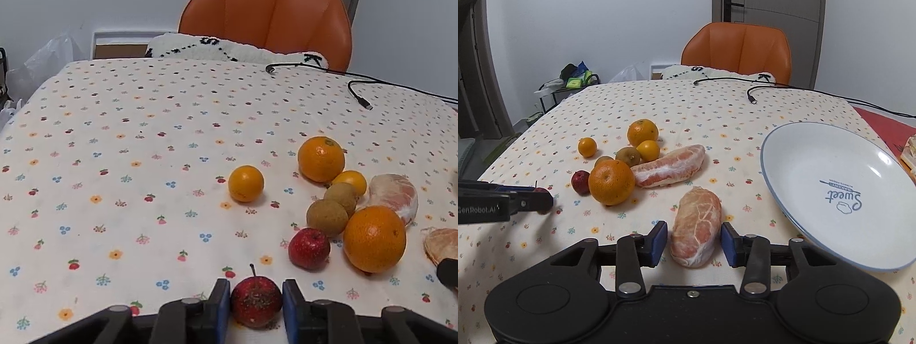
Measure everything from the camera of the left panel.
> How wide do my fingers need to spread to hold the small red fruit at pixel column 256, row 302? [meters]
Approximately 0.025 meters.
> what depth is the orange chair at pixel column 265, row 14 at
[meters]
Approximately 0.835 meters.
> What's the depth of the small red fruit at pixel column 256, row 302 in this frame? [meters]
Approximately 0.144 meters.
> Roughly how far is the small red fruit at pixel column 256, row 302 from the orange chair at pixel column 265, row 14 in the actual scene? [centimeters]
Approximately 91.7 centimeters.
